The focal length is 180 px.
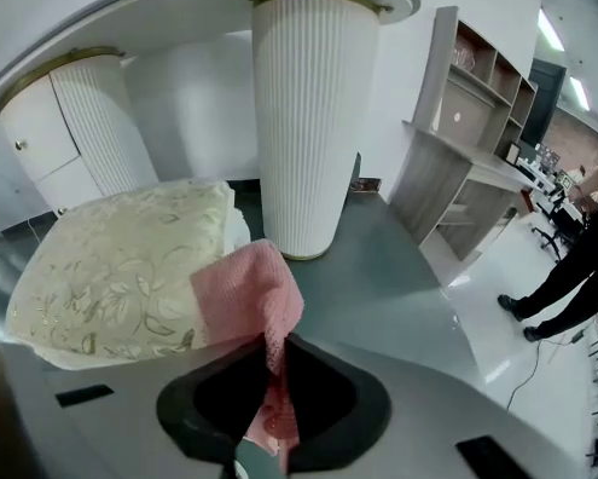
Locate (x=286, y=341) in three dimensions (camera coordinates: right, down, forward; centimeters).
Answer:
(-0.6, 5.7, 9.3)

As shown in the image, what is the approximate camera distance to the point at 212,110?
2.022 feet

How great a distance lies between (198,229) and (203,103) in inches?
29.70

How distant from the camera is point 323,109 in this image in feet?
1.05

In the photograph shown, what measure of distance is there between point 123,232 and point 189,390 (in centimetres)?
19.5

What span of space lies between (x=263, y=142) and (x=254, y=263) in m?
0.40

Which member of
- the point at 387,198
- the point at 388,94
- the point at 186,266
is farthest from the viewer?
the point at 387,198

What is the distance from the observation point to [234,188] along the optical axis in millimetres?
901

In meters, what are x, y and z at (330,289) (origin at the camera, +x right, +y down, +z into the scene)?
(0.104, 0.162, 0.579)

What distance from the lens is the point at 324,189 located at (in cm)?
46.2

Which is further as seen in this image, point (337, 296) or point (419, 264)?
point (419, 264)

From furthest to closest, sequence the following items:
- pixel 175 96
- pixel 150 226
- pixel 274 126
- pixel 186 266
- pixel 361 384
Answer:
1. pixel 175 96
2. pixel 274 126
3. pixel 150 226
4. pixel 186 266
5. pixel 361 384

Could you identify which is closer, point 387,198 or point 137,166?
point 137,166

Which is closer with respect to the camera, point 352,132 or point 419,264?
point 352,132

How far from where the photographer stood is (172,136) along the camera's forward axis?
2.105 ft

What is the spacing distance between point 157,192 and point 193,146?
689mm

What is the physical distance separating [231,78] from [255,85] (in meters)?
0.37

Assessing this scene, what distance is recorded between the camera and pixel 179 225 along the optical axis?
16.1 cm

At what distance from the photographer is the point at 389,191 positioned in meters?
1.06

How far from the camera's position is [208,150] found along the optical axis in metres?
0.74

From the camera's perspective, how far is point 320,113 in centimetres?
32.4

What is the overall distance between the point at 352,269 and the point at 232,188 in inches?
27.80

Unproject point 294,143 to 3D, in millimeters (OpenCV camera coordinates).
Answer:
(-7, -214, 379)
